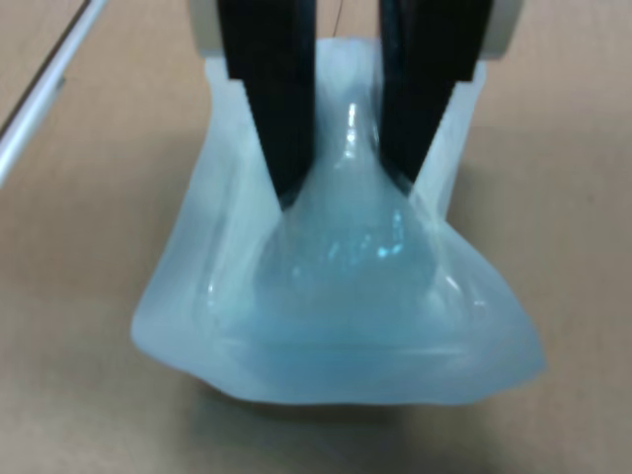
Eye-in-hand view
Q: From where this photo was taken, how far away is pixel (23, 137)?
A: The range from the camera to pixel (23, 137) is 16.2 cm.
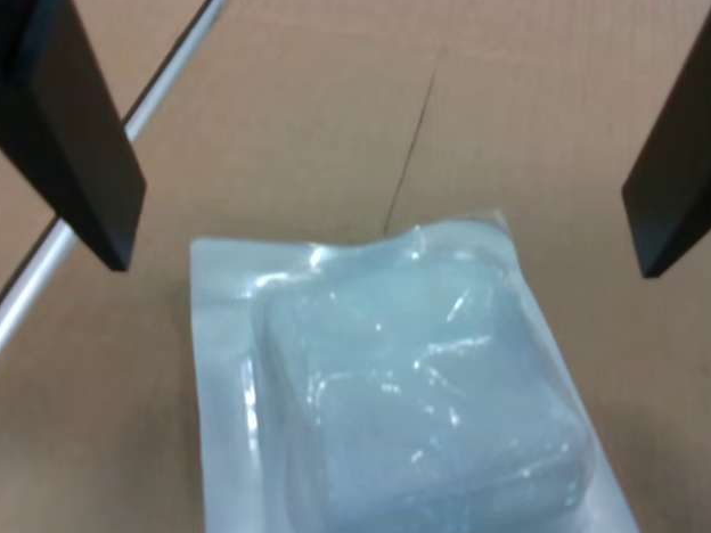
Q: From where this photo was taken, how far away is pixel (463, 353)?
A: The range from the camera to pixel (463, 353) is 13.3 cm.
